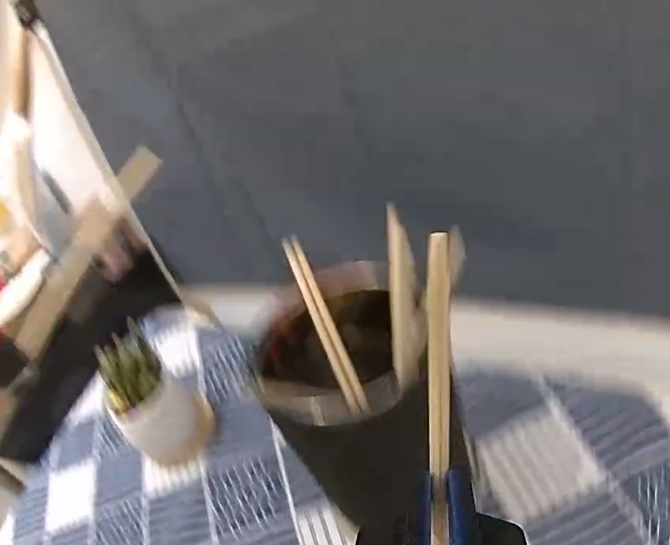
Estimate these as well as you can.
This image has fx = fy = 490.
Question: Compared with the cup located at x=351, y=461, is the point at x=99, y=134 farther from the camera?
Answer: Yes.

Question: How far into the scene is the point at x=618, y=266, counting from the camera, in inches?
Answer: 13.4 in.

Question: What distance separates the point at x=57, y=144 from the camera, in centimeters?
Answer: 60.8 cm.

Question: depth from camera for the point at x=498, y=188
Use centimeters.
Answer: 35.6 cm.

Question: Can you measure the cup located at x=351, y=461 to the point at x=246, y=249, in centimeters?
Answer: 36.4 cm.

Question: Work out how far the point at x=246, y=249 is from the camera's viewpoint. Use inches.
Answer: 21.8 in.

